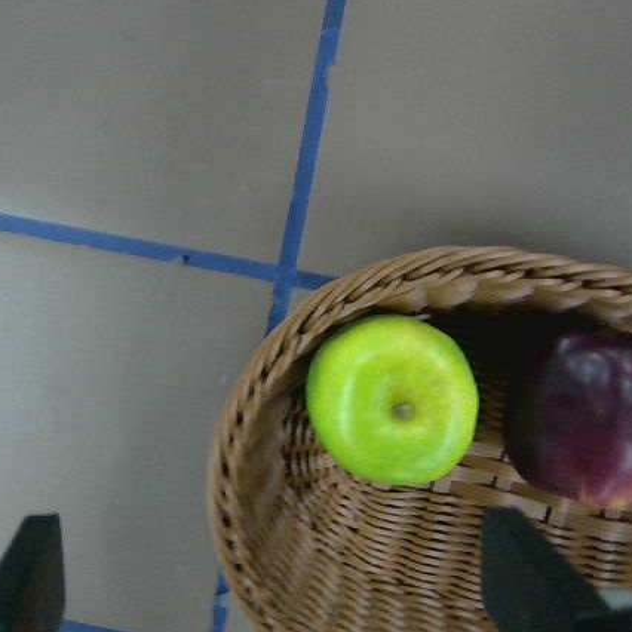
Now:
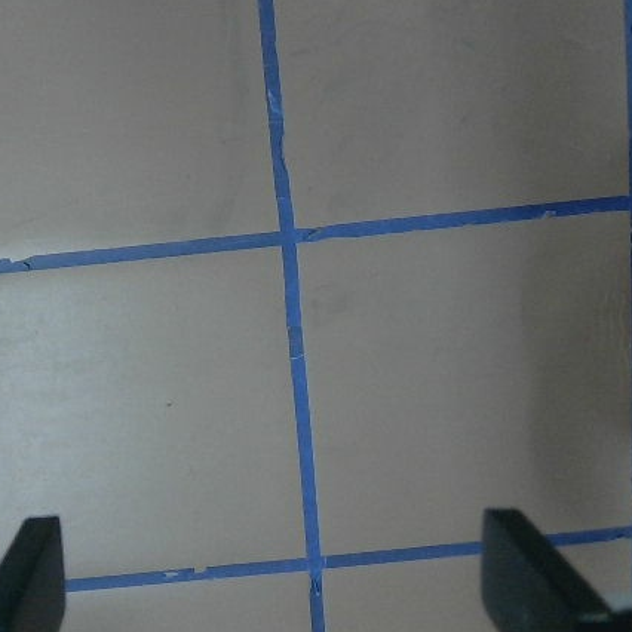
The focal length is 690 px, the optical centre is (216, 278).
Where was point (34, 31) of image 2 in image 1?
out of view
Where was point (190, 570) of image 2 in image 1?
out of view
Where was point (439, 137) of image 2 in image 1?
[73, 135]
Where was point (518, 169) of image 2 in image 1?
[155, 198]
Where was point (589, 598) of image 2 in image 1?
on the gripper
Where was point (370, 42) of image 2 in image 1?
[17, 2]
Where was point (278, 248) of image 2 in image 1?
out of view
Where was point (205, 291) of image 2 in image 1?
out of view
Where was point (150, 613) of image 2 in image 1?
out of view
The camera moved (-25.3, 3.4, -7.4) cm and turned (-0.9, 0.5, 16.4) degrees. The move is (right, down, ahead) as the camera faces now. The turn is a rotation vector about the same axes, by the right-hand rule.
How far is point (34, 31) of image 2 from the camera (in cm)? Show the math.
In image 1: out of view, so can't triangulate
Depth by eye ~ 45.0 cm
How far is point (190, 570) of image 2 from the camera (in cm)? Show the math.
In image 1: out of view, so can't triangulate
Depth by eye ~ 50.4 cm
